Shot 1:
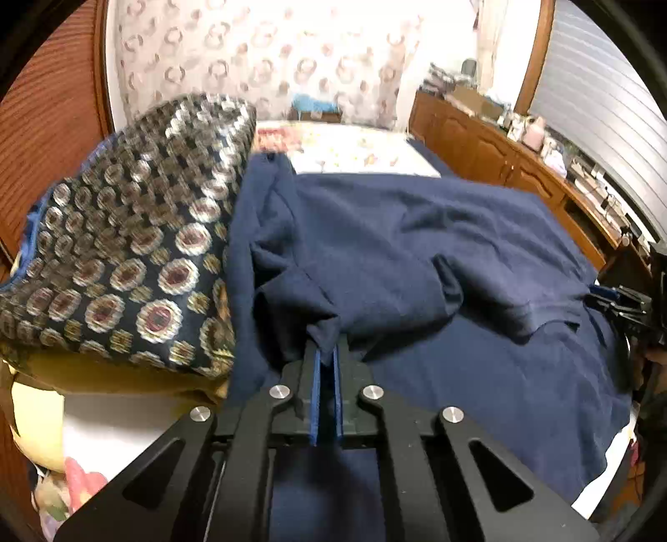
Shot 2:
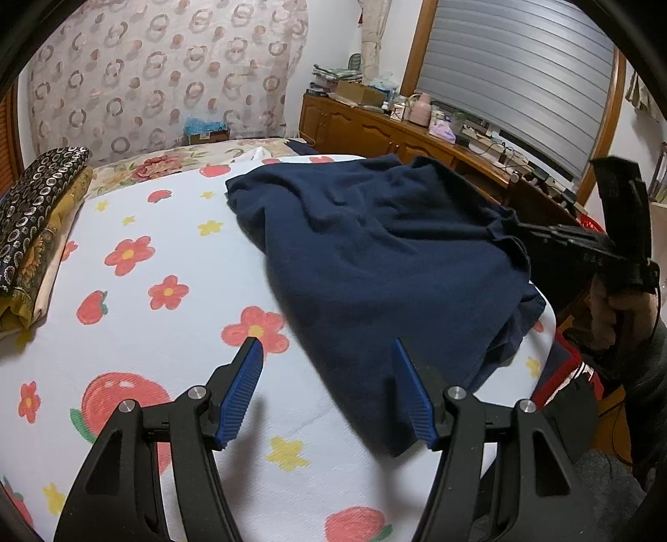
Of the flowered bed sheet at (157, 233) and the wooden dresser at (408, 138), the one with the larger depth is the wooden dresser.
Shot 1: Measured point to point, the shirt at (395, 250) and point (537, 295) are 7.0 inches apart.
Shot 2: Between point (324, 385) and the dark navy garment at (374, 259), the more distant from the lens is the dark navy garment at (374, 259).
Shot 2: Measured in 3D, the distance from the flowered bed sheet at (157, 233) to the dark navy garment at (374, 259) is 8.3 inches.
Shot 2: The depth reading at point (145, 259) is 7.4 inches.
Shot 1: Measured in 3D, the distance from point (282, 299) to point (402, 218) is 5.8 inches.
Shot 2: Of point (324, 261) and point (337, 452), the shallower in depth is point (337, 452).
